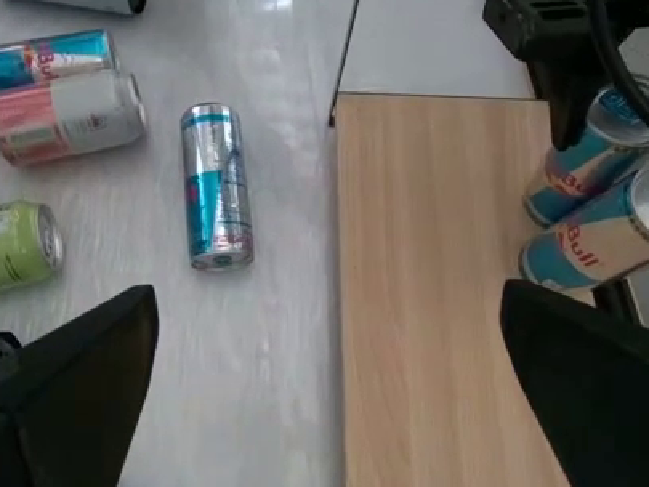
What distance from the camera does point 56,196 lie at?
441mm

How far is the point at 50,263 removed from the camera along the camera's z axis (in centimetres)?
38.2

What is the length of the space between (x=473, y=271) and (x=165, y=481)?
11.17 inches

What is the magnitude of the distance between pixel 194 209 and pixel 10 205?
0.459ft

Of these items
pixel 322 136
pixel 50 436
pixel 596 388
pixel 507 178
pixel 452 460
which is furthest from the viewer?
pixel 322 136

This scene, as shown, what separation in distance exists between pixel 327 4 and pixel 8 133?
34.4cm

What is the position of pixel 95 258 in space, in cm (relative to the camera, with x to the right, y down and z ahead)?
(-19.7, 1.3, 42.8)

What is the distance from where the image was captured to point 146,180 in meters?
0.456

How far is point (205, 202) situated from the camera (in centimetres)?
40.8

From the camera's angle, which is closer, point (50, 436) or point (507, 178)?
point (50, 436)

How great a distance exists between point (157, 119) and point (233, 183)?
0.409 ft

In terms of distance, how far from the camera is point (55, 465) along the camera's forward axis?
0.208 ft

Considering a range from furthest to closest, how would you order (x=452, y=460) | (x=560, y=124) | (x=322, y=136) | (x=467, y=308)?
(x=322, y=136), (x=467, y=308), (x=452, y=460), (x=560, y=124)

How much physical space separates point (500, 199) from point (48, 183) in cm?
39.3

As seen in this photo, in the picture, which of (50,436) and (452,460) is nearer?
(50,436)

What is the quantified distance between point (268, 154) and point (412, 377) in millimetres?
234

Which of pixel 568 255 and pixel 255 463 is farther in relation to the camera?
pixel 255 463

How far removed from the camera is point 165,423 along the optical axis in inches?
15.58

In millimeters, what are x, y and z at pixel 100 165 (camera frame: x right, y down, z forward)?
(-206, -71, 455)

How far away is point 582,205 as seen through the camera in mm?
357

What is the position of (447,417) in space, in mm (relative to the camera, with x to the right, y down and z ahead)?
(86, 122, 378)

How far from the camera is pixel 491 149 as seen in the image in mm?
454

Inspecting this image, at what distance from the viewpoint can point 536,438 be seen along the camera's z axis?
380 millimetres
